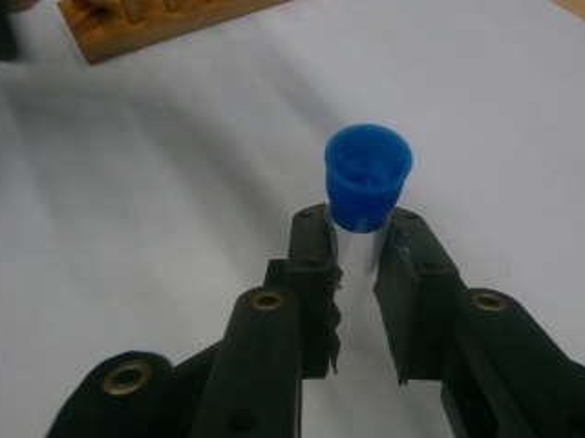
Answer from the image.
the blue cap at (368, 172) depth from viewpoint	0.07m.
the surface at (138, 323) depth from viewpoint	0.20m.
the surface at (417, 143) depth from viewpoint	0.26m.
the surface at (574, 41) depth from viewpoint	0.32m.
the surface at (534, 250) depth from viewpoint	0.22m.
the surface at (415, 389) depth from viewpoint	0.18m.
